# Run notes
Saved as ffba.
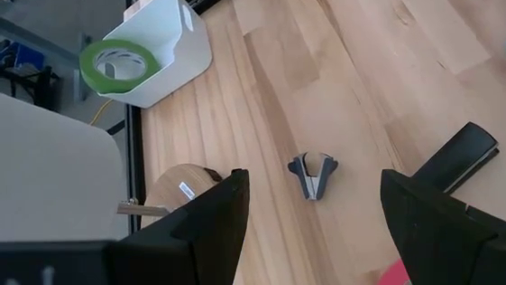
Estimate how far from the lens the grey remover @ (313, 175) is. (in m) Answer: roughly 0.362m
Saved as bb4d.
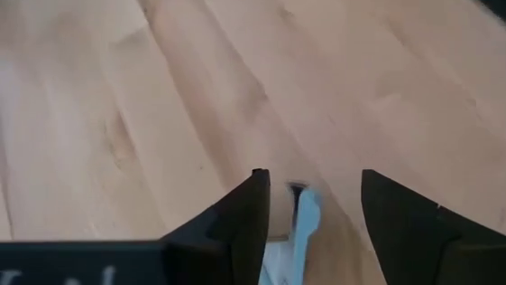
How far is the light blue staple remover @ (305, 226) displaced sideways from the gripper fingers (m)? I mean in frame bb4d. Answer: left 0.003m
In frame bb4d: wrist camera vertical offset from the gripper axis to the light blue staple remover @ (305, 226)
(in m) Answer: down 0.041m
